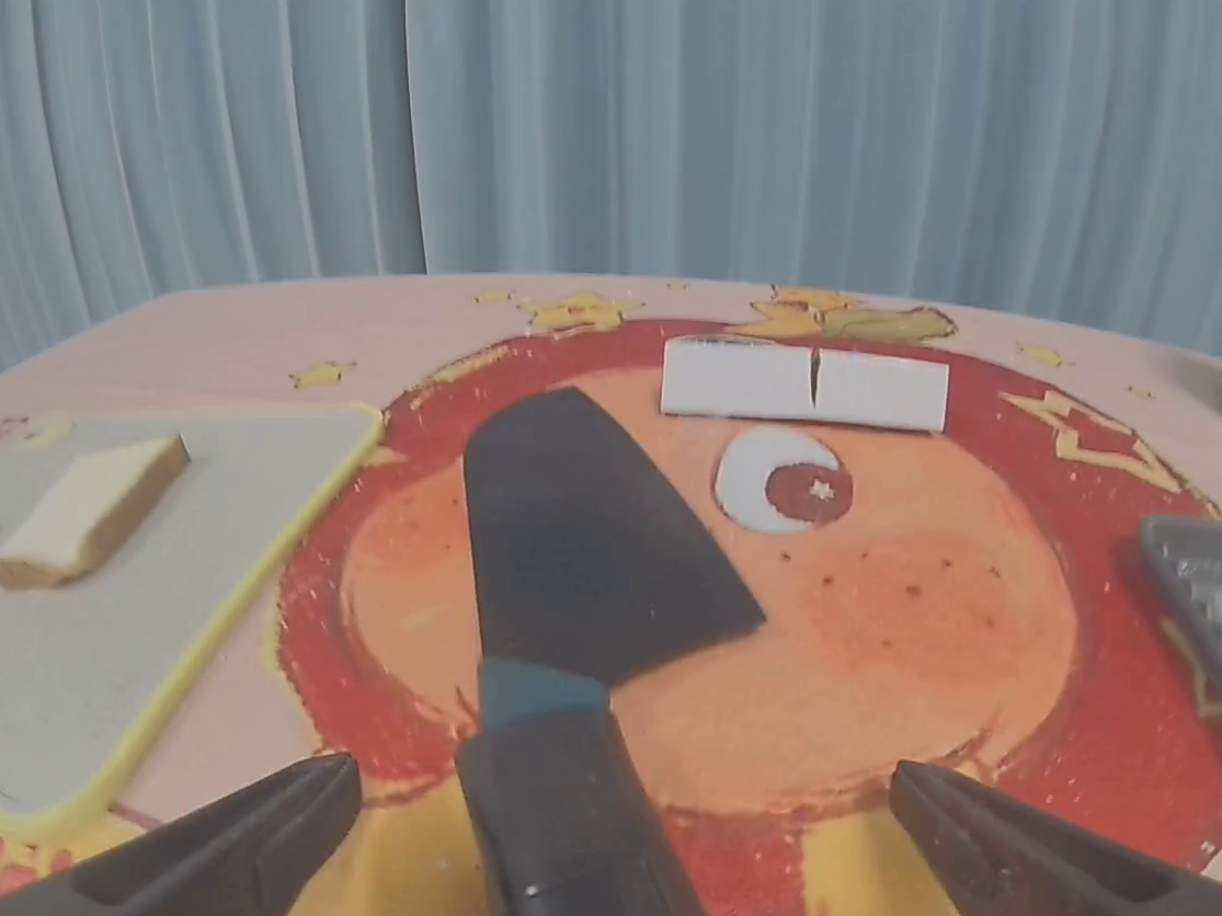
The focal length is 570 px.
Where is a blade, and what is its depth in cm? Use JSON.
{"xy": [604, 577], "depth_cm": 15.1}
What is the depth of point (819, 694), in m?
0.12
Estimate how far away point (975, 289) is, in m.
0.82
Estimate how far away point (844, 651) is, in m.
0.13
